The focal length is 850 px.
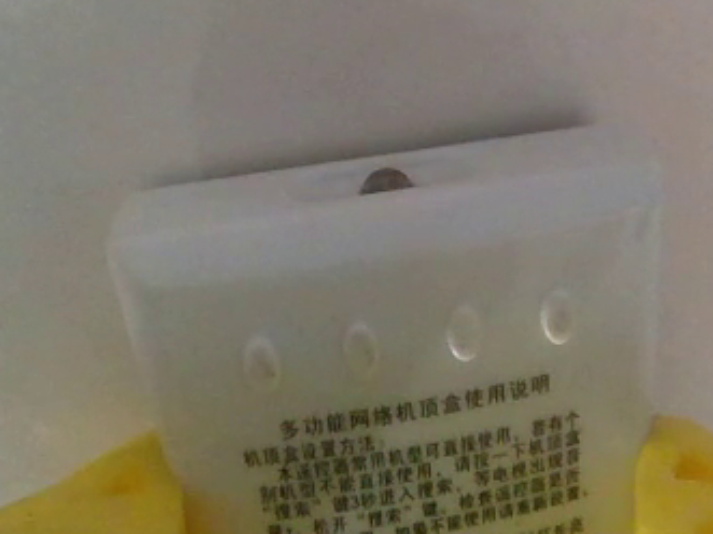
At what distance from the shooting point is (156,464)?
8.7 centimetres

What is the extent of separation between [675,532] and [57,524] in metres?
0.052

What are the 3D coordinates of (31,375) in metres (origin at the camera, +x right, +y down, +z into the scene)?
(-0.034, 0.011, 0.092)

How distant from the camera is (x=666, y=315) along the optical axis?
9.8cm

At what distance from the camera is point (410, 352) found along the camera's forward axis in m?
0.074

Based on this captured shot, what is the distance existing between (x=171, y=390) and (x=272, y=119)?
0.026 metres

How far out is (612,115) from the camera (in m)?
0.084

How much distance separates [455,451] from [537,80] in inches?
1.41

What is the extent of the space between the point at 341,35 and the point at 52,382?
0.048 metres

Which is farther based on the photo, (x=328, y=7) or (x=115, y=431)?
(x=115, y=431)

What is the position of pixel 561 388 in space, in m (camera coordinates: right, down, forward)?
(0.019, 0.011, 0.078)

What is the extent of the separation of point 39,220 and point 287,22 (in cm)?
3.1

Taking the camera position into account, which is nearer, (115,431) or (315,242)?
(315,242)

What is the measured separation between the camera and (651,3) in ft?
0.256

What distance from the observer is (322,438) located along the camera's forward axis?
77 millimetres

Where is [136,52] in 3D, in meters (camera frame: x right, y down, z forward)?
(-0.020, -0.019, 0.075)

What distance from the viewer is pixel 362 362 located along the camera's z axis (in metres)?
0.074

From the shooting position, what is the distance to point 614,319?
0.076 metres

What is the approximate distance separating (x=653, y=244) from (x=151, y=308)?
44mm

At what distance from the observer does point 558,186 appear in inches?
2.81
